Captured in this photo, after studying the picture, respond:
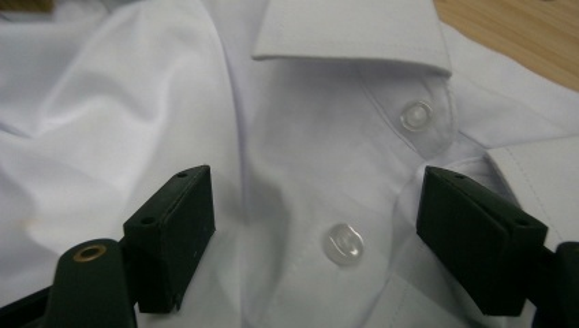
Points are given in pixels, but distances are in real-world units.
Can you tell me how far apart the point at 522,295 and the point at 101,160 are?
0.457 feet

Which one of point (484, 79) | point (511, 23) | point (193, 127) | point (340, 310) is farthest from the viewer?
point (511, 23)

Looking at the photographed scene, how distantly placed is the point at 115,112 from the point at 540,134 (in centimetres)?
22.2

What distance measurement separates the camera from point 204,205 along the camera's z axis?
0.292 ft

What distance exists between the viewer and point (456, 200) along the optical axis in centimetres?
8.1

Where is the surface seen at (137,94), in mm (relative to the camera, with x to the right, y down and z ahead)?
(-72, -33, 141)

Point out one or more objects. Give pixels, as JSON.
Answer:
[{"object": "collar", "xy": [355, 32]}]

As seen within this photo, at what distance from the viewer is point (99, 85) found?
14.2cm

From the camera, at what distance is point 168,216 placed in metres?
0.07

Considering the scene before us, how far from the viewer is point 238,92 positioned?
152mm

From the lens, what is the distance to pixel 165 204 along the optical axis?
0.07 metres

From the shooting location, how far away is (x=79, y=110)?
13.1cm

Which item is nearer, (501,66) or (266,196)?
(266,196)

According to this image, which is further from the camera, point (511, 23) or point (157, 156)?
point (511, 23)

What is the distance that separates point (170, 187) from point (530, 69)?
0.24 meters

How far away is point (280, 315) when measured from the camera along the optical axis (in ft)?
0.29

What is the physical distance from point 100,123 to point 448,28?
22.7 cm

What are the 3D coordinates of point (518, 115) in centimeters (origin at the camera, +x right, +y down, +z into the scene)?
(12.9, -2.7, 16.6)
